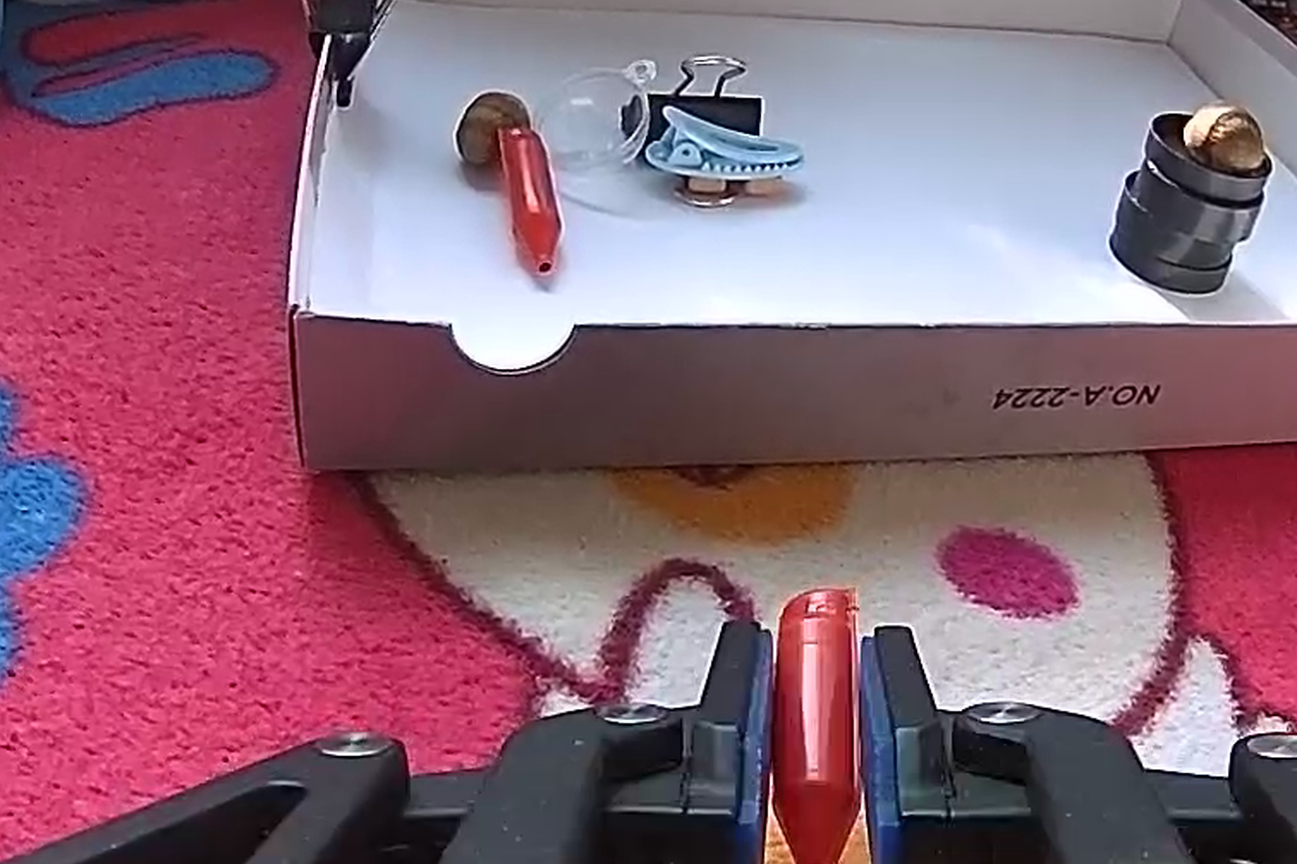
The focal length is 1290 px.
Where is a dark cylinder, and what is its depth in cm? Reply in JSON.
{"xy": [1186, 222], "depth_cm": 31.5}
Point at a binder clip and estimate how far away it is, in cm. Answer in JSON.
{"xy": [342, 2], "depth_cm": 30.0}
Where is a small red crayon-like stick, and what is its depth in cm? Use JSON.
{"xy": [815, 758], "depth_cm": 12.5}
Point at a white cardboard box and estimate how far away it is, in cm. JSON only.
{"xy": [919, 394], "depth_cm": 24.0}
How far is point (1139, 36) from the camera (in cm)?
46.6
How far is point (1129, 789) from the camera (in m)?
0.09
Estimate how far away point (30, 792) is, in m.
0.15
